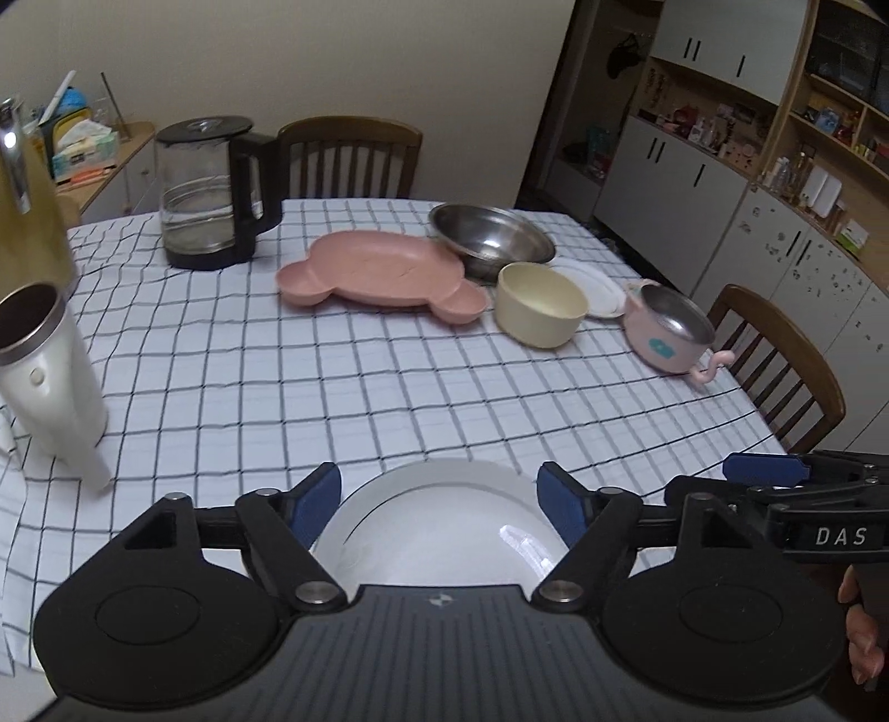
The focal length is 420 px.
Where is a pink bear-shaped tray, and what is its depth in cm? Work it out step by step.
Location: (378, 275)
Opposite edges: (293, 263), (476, 285)
Size in the image = √((476 − 293)² + (285 − 263)²) = 184 px
True size ≈ 21.7 cm
Depth = focal length × true size ÷ size in the image = 420 × 21.7 ÷ 184 = 49.5 cm
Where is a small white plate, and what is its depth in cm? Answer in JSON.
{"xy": [598, 286], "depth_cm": 60.8}
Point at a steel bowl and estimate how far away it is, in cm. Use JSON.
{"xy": [492, 239], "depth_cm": 62.5}
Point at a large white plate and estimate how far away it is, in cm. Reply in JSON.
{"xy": [439, 522], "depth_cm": 28.2}
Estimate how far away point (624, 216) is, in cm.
235.2
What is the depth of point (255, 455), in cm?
30.3
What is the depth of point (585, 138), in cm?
269.9
